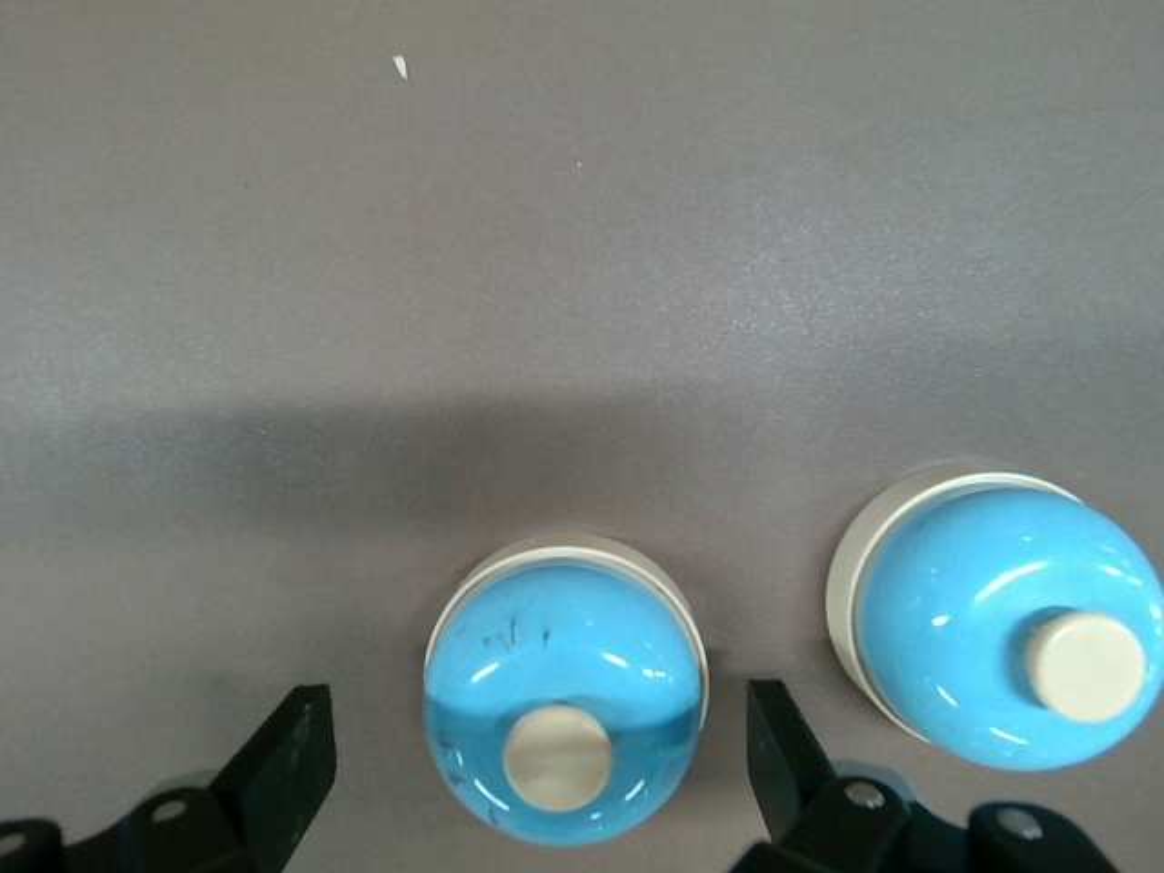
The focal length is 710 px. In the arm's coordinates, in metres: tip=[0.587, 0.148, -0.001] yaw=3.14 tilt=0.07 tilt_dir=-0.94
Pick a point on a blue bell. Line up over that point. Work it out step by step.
Blue bell: pixel (566, 699)
Where the gripper would land: (540, 695)
Error right in the image ~ 0.009 m
Error up in the image ~ 0.016 m
Image right, in the arm's axes = (cos(yaw), sin(yaw)) = (cos(3.14), sin(3.14)) = (-1.000, 0.002)
Image up, in the arm's axes = (-sin(yaw), cos(yaw)) = (-0.002, -1.000)
Move = error right * image right + error up * image up = 0.009 * (-1.000, 0.002) + 0.016 * (-0.002, -1.000) = (-0.009, -0.016) m
Goal = tip + move = (0.587, 0.148) + (-0.009, -0.016) = (0.578, 0.132) m
Distance to move = sqrt((-0.009)**2 + (-0.016)**2) = 0.018 m
Lined up before the move (within 0.02 m)? 0.018 < 0.02, so yes
